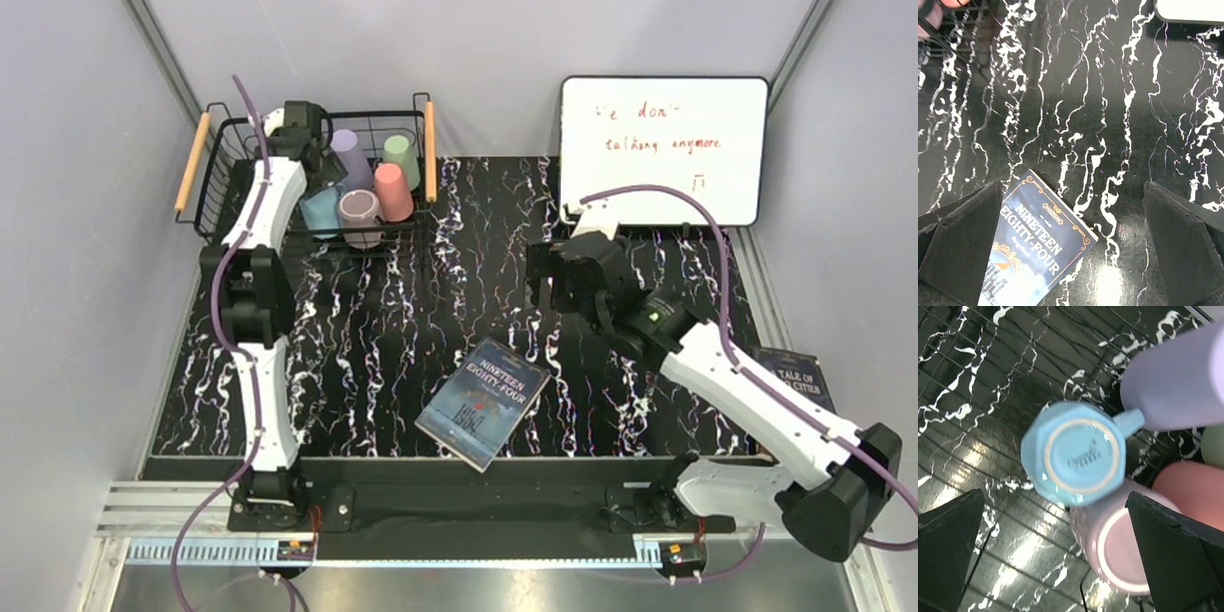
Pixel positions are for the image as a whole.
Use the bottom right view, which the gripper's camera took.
Q: How far back from the mauve cup seen at (1117,546) is the spot at (1005,333) along the optical axis? (in centimetres)
A: 7.9 centimeters
Q: For the log: distance between the upturned light blue cup seen at (1075,456) and the mauve cup seen at (1117,546)? (in centimetres)
A: 7.8 centimeters
Q: Is the spot at (993,553) less than 19 centimeters from the camera?
A: no
Q: Camera-to-upturned light blue cup seen at (1075,456) range? (in centimetres)
A: 16.3 centimeters
